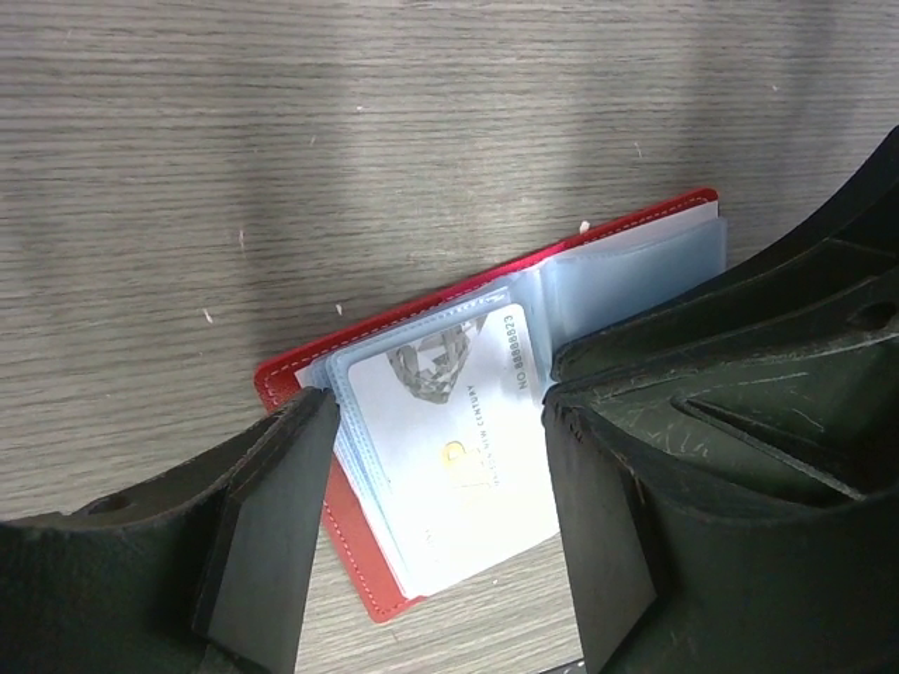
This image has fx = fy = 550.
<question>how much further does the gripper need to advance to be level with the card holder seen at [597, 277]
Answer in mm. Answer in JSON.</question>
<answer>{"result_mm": 46}</answer>
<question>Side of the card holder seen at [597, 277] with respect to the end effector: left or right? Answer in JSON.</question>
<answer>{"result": "right"}</answer>
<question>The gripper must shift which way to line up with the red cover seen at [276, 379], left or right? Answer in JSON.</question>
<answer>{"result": "left"}</answer>
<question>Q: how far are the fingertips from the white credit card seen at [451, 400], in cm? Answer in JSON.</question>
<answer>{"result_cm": 1.8}</answer>
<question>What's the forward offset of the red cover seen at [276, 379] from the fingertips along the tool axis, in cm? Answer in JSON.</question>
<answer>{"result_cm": 1.0}</answer>
